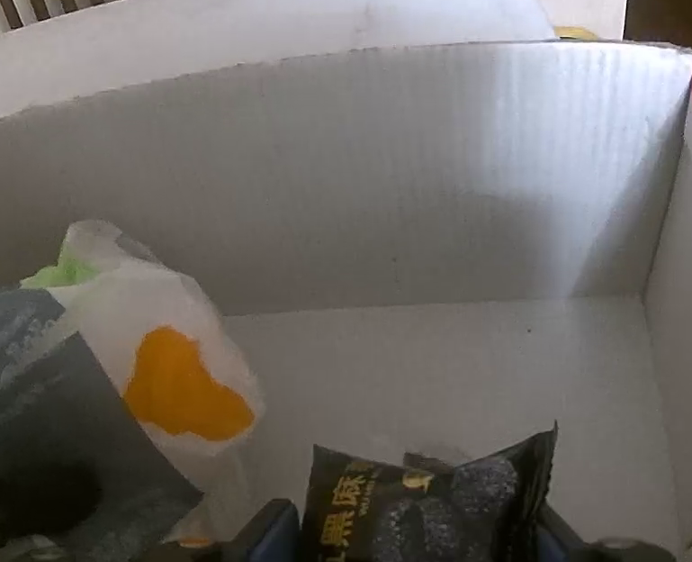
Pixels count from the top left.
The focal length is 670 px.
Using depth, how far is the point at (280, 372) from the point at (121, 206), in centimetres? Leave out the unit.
8.0
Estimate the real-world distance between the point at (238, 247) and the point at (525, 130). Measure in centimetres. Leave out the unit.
10.2
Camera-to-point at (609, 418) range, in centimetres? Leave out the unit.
20.8
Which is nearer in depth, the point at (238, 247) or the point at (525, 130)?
point at (525, 130)
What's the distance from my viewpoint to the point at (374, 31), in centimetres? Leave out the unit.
38.0
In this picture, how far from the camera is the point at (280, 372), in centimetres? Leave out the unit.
23.7
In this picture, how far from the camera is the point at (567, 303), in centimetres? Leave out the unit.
23.6
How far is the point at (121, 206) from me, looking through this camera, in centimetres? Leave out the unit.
21.5
